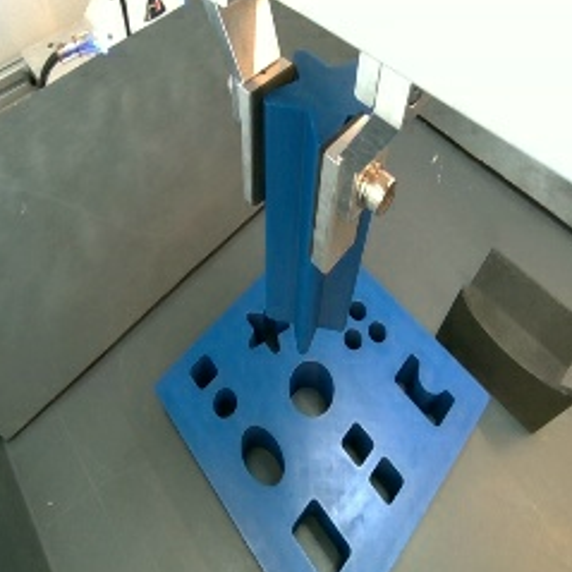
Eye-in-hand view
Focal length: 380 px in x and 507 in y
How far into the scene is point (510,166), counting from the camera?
around 53 cm
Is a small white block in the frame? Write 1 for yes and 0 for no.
0
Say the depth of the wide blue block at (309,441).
around 33 cm
